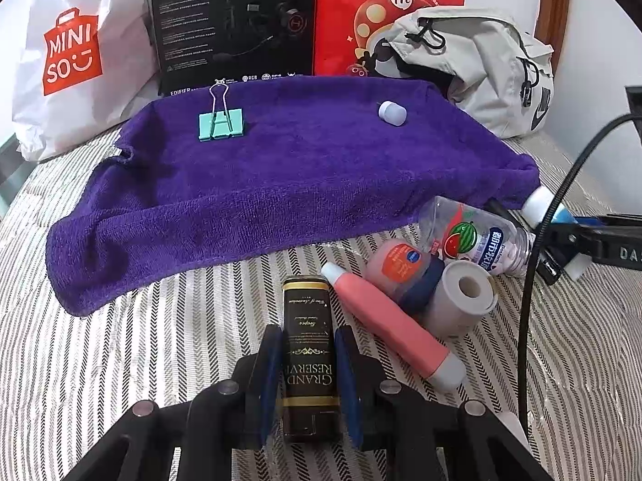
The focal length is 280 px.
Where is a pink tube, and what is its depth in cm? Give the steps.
Pixel: (390, 325)
Edge pixels: (380, 338), (403, 311)
Size in the image = sqrt((403 - 380)^2 + (338 - 311)^2) = 35 px
Real size ≈ 1.6 cm
Depth = focal length * real size / size in the image = 280 * 1.6 / 35 = 12.8 cm
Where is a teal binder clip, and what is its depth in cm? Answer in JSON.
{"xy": [221, 124], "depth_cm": 22.7}
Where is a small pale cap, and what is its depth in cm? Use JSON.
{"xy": [392, 113], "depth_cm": 25.2}
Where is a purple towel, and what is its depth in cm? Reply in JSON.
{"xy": [267, 174], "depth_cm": 19.8}
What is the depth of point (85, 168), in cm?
22.9
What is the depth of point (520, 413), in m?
0.10
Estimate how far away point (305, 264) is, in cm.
15.4
